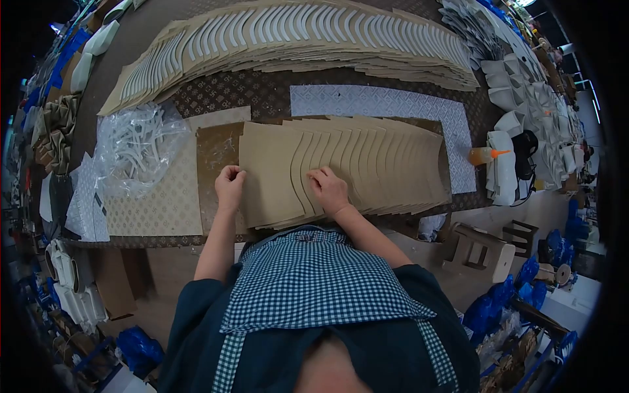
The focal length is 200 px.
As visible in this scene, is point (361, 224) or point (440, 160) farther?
point (440, 160)

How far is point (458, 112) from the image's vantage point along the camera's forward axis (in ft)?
1.884

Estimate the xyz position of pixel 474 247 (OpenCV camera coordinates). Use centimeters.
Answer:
(160.1, 48.8, 136.8)

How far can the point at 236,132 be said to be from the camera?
0.529m

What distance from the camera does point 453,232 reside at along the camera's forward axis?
1.299 metres

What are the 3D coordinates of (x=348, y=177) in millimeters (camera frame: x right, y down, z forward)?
(113, -51, 539)

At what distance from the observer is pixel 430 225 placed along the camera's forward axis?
1.036 metres

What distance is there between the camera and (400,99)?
55.8 centimetres

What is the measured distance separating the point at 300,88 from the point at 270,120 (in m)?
0.136

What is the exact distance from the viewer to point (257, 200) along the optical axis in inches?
20.67

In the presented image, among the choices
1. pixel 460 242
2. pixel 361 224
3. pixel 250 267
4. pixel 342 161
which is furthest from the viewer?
pixel 460 242

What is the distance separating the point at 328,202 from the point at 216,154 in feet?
1.123

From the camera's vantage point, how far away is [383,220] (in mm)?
1326

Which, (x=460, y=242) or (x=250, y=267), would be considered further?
(x=460, y=242)

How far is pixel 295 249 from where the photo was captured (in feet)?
1.201

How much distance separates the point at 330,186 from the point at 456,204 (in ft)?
1.673

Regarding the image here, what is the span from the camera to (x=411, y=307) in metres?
0.191

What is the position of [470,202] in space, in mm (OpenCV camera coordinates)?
(638, 24, 594)

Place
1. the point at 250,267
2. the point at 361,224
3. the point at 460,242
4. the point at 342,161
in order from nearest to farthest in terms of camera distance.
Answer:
the point at 250,267 → the point at 361,224 → the point at 342,161 → the point at 460,242

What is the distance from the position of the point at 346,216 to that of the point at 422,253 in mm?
1318

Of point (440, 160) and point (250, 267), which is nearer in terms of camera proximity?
point (250, 267)

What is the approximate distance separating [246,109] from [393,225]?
3.741 ft

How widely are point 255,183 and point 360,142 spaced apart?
0.310 m
